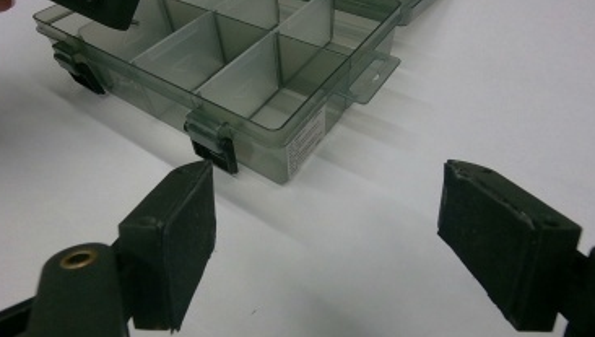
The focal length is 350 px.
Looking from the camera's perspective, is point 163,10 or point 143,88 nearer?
point 143,88

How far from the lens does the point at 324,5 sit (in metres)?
0.226

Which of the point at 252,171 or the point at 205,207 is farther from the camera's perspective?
the point at 252,171

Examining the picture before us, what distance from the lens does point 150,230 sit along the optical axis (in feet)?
0.211

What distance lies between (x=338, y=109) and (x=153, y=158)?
0.107m

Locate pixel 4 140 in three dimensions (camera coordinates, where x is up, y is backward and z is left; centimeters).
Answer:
(1.7, -21.1, 17.7)

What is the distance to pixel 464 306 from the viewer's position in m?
0.141

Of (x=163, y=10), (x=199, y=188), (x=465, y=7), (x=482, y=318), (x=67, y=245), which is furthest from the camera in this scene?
(x=465, y=7)

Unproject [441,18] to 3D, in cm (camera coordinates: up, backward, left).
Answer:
(11.7, -27.1, -11.2)

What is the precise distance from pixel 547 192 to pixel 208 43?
205 millimetres

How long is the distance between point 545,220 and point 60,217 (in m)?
0.198

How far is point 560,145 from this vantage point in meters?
0.189

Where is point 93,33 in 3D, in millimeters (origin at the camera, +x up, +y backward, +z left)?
(80, -207, 121)

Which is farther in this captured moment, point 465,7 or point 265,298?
point 465,7

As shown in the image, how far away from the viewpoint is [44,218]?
175 mm

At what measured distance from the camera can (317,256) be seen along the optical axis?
0.157m

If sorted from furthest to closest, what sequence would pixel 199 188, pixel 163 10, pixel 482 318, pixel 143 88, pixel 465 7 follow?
1. pixel 465 7
2. pixel 163 10
3. pixel 143 88
4. pixel 482 318
5. pixel 199 188

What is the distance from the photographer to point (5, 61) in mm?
264

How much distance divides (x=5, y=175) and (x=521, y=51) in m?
0.331

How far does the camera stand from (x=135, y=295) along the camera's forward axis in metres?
0.067

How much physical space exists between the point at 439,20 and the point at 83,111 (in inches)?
10.34

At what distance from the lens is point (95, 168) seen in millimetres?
194

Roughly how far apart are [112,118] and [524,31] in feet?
0.956
